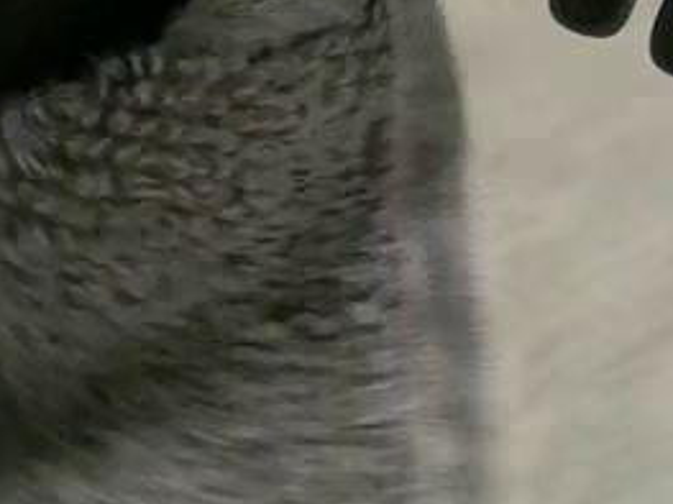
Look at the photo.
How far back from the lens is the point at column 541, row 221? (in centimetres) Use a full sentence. The distance from the camera to the point at column 541, row 221 is 61.7 cm.
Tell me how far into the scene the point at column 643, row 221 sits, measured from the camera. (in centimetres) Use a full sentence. The distance from the camera to the point at column 643, row 221 is 61.8 cm.
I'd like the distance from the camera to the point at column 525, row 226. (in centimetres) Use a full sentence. From the viewpoint of this photo, the point at column 525, row 226 is 61.6 cm away.
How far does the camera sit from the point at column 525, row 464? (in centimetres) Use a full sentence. The picture puts the point at column 525, row 464 at a depth of 56.2 cm.
